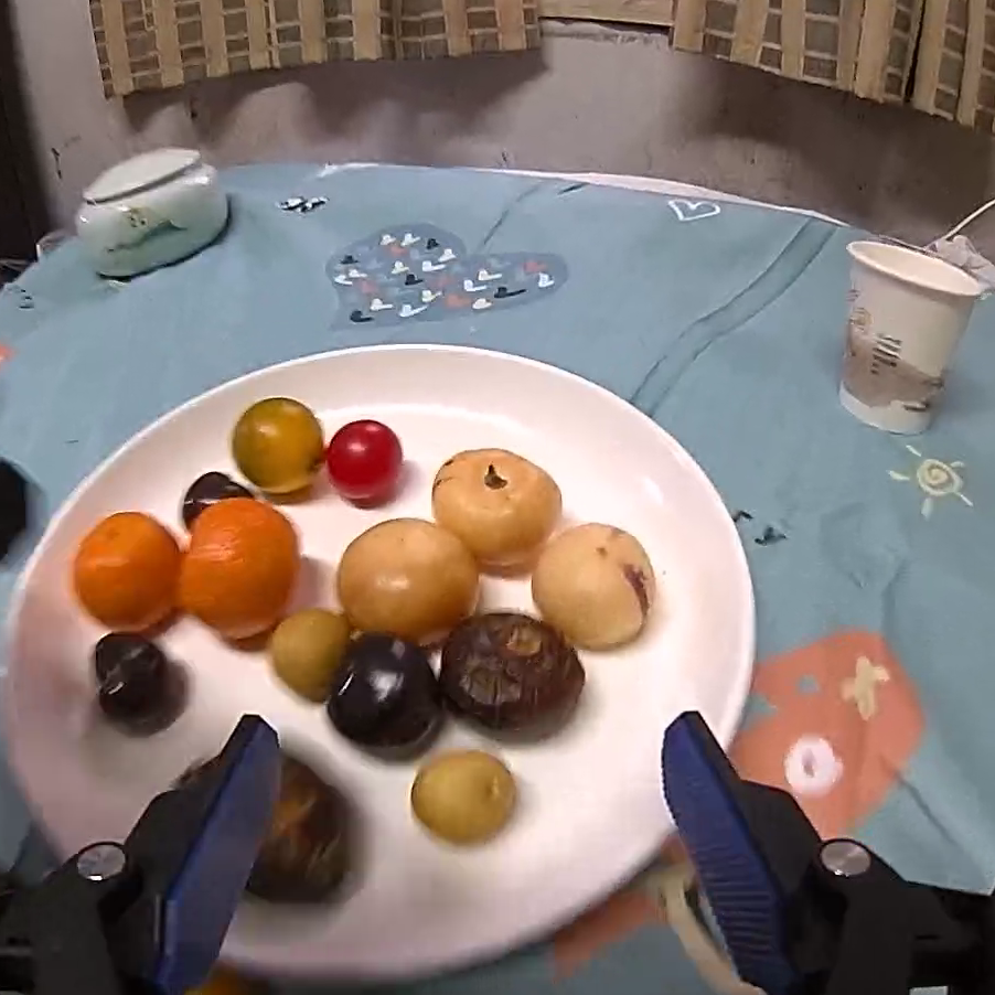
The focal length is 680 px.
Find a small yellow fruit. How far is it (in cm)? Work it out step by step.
Pixel: (463, 796)
Opposite edges: (410, 797), (520, 797)
Size in pixels = 520 − 410 = 110 px
Real size ≈ 2.8 cm
Distance from the camera = focal length × real size / size in pixels = 680 × 2.8 / 110 = 17.3 cm
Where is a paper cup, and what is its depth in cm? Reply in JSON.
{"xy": [905, 339], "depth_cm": 25.7}
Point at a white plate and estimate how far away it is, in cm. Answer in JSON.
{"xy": [375, 361], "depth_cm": 29.4}
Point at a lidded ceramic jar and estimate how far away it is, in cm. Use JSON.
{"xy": [149, 212], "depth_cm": 44.3}
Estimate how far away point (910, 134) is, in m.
0.686
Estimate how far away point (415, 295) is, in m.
0.407
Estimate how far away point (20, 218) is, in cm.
121.1
